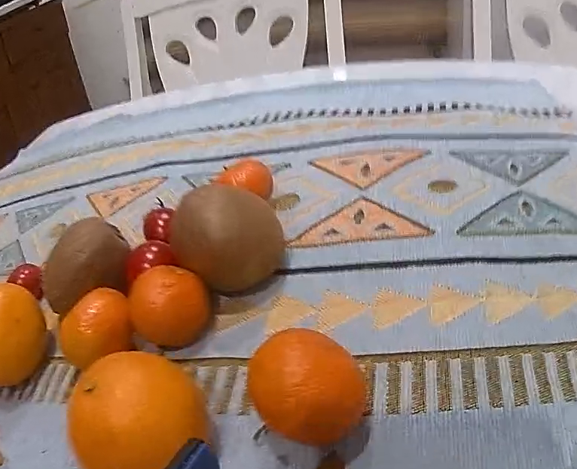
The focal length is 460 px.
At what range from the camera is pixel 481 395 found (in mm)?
166

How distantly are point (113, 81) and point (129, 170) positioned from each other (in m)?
1.817

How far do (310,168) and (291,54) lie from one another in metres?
0.444

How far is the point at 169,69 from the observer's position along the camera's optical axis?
29.14 inches

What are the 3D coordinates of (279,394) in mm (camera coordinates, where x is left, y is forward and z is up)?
(4, 153, -54)

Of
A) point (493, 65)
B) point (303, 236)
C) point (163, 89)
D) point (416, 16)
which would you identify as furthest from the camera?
point (416, 16)

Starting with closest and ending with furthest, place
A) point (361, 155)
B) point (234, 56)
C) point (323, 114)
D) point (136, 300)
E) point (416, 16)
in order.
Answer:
1. point (136, 300)
2. point (361, 155)
3. point (323, 114)
4. point (234, 56)
5. point (416, 16)

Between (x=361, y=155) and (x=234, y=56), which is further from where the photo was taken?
(x=234, y=56)

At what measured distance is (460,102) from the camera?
0.398 meters

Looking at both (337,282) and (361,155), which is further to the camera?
(361,155)

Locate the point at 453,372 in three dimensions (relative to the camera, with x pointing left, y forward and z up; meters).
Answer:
(-0.068, 0.179, -0.057)

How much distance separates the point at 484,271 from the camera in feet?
0.720

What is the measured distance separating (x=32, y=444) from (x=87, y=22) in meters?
2.063

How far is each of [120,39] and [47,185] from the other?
169.4cm

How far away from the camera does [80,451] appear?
0.479 feet

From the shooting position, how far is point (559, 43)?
552mm

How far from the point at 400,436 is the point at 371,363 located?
3.8cm

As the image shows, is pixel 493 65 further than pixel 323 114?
Yes

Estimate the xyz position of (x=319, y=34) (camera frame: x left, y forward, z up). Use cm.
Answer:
(-3.3, 70.6, 32.4)

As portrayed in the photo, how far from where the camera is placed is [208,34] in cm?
73.0

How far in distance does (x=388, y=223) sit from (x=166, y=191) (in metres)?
0.176

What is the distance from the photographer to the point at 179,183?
35.4cm

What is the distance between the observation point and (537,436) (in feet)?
0.475
